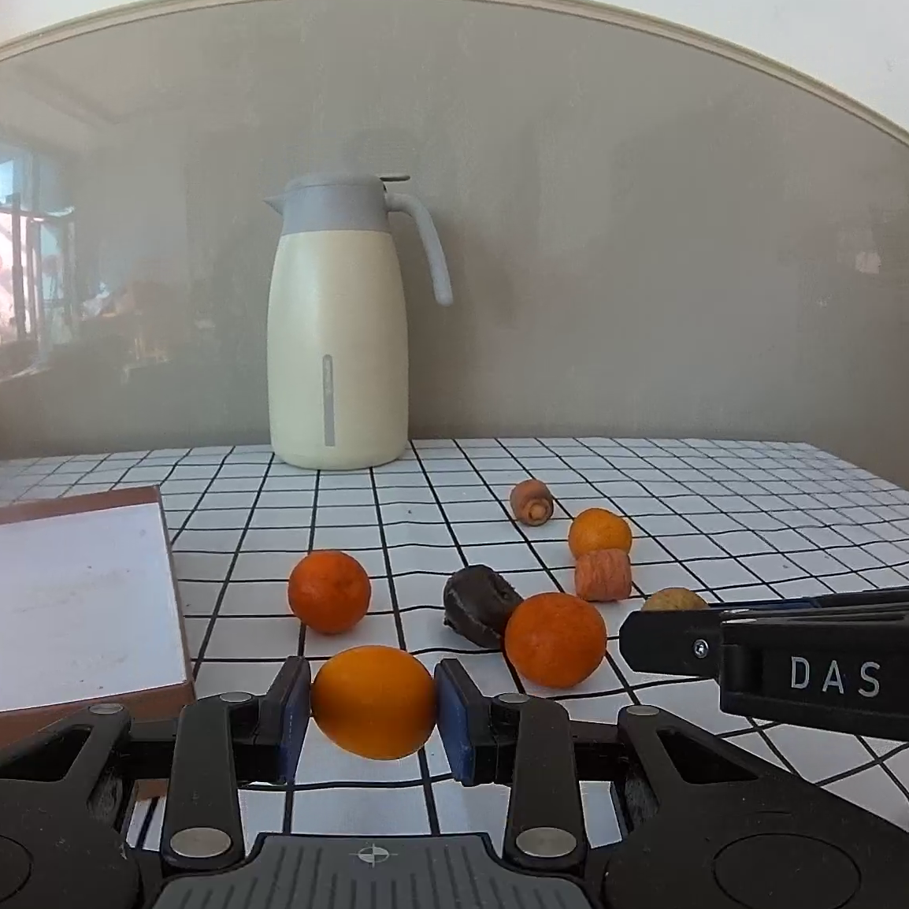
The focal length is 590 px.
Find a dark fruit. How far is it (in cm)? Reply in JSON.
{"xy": [481, 599], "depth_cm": 25.9}
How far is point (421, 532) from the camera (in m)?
0.40
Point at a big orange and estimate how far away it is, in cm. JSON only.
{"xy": [372, 695], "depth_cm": 13.4}
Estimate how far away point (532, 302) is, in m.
0.61
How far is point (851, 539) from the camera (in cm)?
36.6
